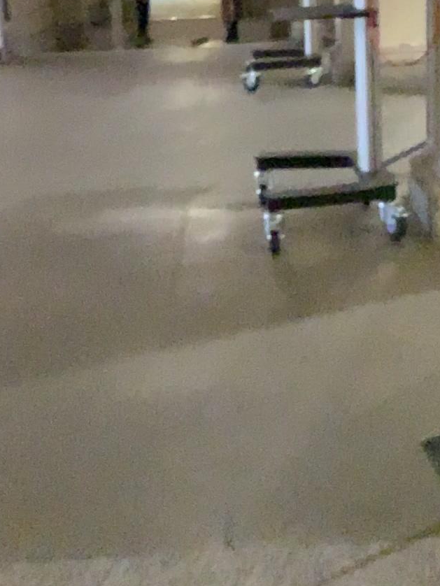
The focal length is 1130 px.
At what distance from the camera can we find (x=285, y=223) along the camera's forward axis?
15.2 ft

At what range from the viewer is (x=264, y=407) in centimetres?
305

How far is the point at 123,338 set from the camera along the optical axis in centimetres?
360

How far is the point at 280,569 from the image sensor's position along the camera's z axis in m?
2.32

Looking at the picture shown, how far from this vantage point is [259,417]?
2991 millimetres

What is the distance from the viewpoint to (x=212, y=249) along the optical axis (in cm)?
438

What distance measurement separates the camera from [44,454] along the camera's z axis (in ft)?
9.40

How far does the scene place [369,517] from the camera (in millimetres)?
2484
